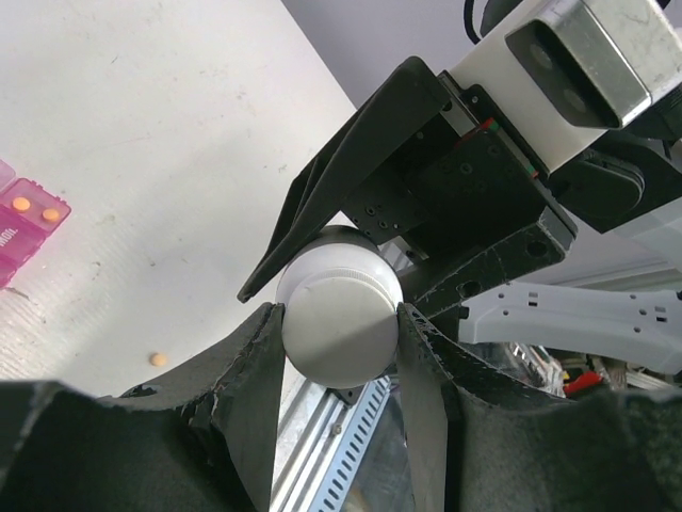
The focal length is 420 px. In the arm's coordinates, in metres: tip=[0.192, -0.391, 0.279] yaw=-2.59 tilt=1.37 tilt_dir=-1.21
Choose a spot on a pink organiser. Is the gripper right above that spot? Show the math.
Pink organiser: at (32, 212)
Where the gripper would land: (341, 310)
Offset right in the image ≈ -0.085 m
Offset up in the image ≈ 0.103 m
Image right, in the arm's axes = (cos(yaw), sin(yaw)) = (cos(-2.59), sin(-2.59)) = (-0.852, -0.524)
Image up, in the arm's axes = (-sin(yaw), cos(yaw)) = (0.524, -0.852)
Move = offset right × image right + offset up × image up = -0.085 × (-0.852, -0.524) + 0.103 × (0.524, -0.852) = (0.126, -0.043) m
New position = tip + move = (0.192, -0.391) + (0.126, -0.043) = (0.318, -0.434) m
Distance to move = √(0.126² + (-0.043)²) = 0.133 m
Lined up (within 0.02 m)? 0.133 ≥ 0.02, so no
